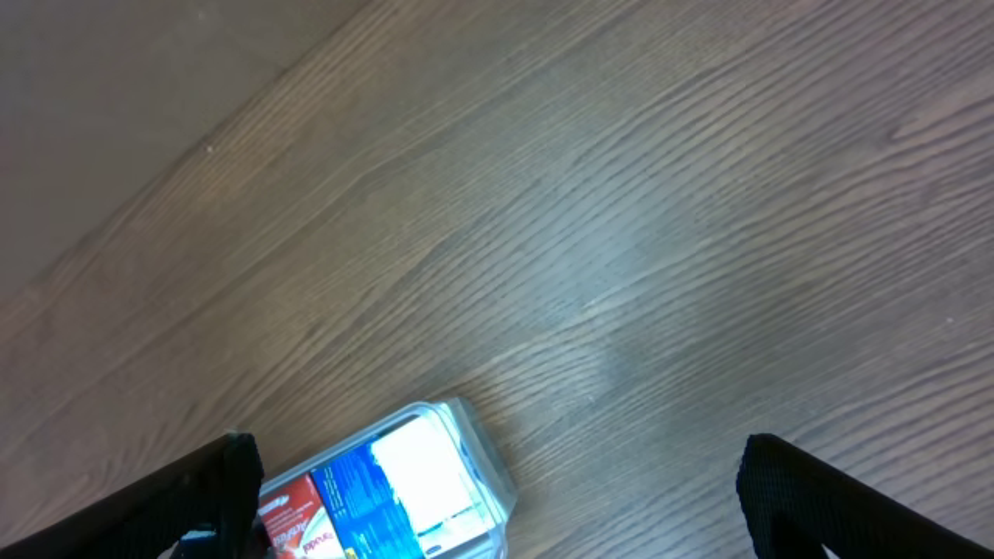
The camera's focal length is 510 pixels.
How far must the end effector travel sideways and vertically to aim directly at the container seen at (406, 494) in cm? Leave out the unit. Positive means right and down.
(-7.6, +28.0)
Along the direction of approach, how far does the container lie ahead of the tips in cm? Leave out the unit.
24.4
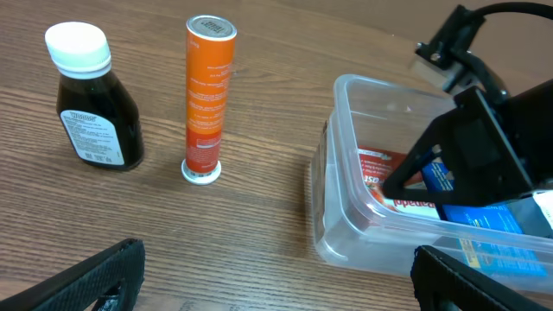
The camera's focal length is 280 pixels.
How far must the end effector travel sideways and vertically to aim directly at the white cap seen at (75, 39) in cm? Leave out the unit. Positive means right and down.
(-11.4, -6.3)
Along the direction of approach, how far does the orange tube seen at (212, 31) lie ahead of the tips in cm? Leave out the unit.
9.5
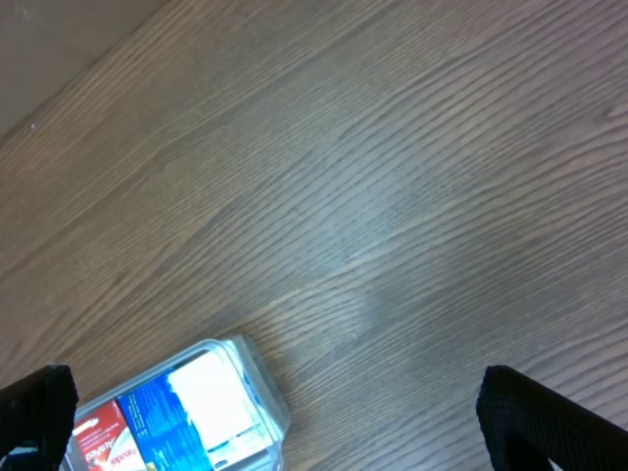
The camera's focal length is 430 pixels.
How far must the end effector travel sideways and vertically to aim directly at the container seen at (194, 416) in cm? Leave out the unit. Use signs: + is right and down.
(-8.0, +28.0)
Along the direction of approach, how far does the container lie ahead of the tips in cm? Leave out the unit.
24.5
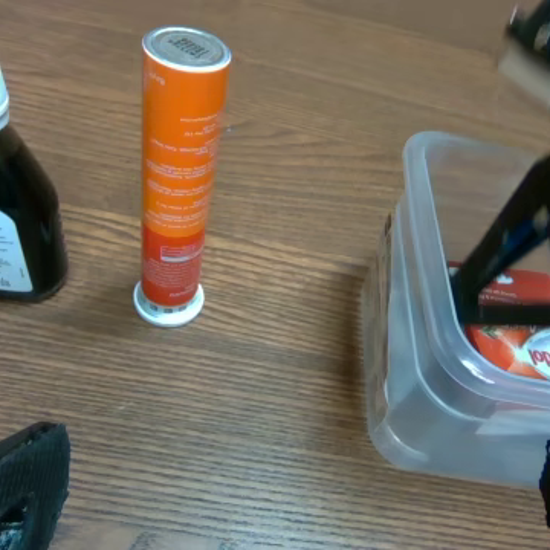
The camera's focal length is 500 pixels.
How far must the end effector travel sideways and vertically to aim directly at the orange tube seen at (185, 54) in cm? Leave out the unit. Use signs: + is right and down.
(-3.6, -6.7)
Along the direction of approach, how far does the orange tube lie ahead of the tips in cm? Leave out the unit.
9.5
